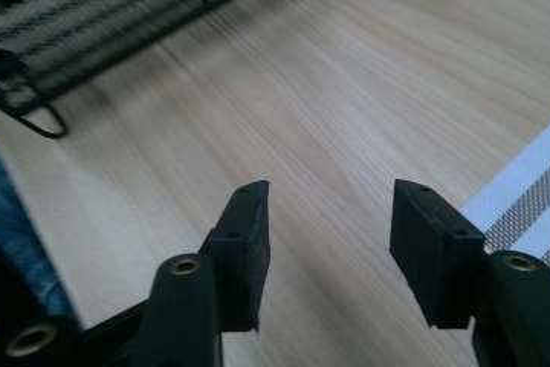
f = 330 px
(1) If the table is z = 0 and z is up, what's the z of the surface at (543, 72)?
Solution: 0.0 centimetres
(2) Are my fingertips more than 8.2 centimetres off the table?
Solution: no
